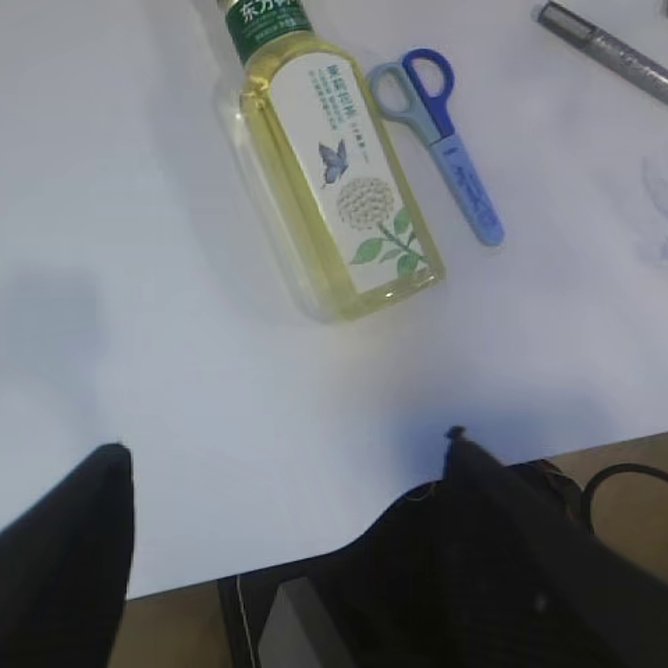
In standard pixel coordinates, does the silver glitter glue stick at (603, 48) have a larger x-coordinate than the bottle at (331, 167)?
yes
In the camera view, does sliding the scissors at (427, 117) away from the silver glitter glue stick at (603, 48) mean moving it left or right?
left
